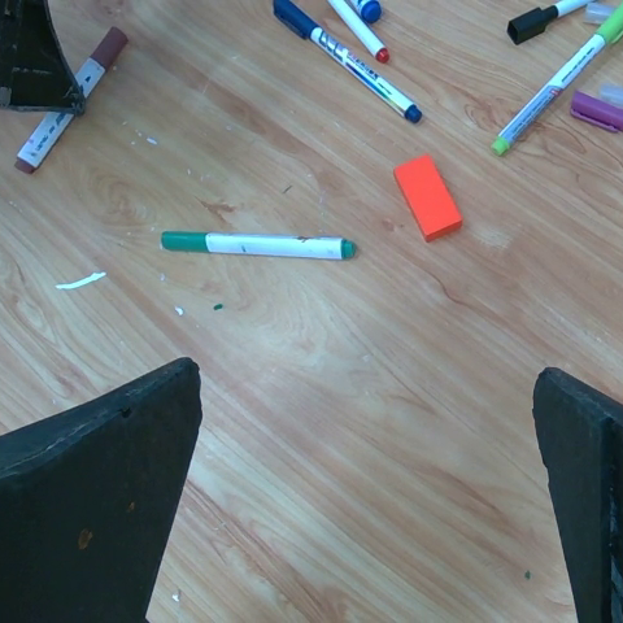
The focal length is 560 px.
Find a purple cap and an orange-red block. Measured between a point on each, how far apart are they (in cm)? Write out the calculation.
Purple cap: at (589, 109), depth: about 35.1 cm
Orange-red block: at (422, 184), depth: about 34.2 cm
Gap across the image: about 11.8 cm
Depth gap = 35.1 - 34.2 = 0.9 cm
Straight-line distance = sqrt(gap across the image^2 + depth gap^2) = sqrt(11.8^2 + 0.9^2) = 11.8 cm
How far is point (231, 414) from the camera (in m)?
0.328
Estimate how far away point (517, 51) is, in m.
0.376
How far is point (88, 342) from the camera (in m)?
0.347
